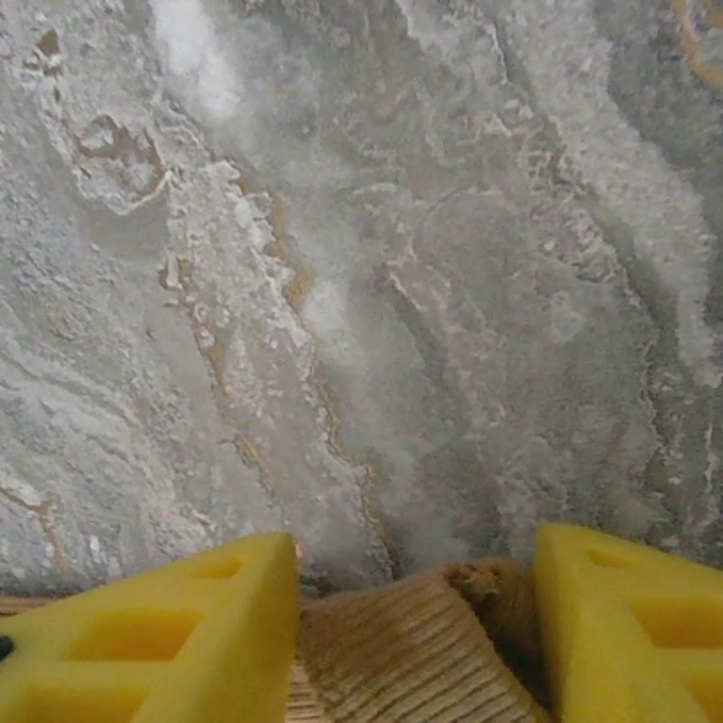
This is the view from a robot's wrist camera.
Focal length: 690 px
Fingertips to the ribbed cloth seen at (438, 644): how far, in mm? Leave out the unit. 11
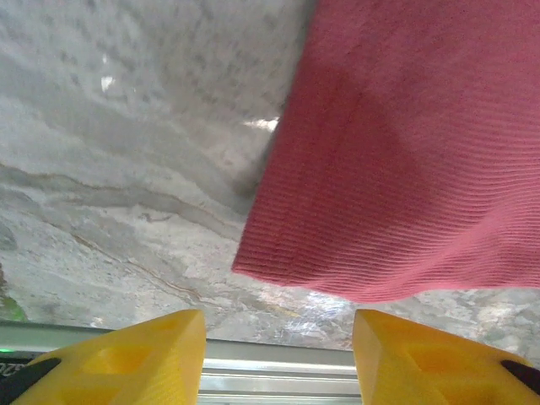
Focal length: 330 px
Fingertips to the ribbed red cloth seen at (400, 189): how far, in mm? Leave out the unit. 52
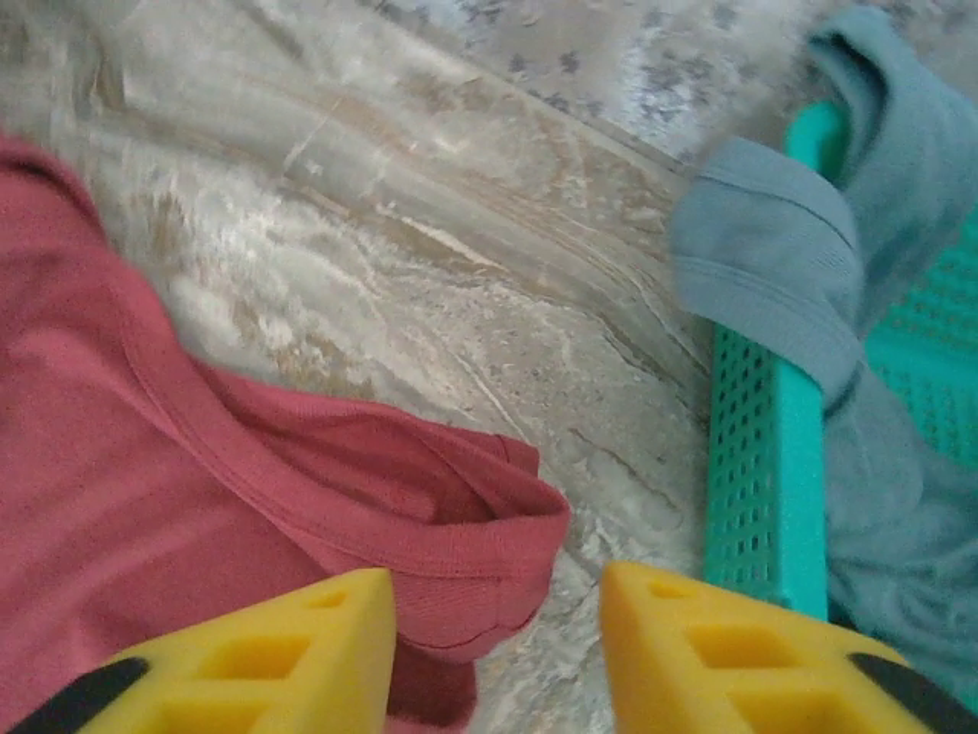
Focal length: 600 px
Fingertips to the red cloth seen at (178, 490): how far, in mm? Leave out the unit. 182
